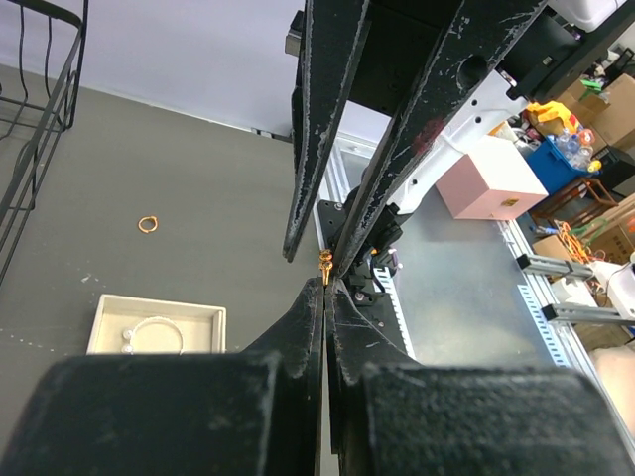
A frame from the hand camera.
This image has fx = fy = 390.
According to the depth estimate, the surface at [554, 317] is 0.795 m from the camera.
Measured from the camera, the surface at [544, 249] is 2.346 m away.
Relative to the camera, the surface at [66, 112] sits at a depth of 0.513 m.
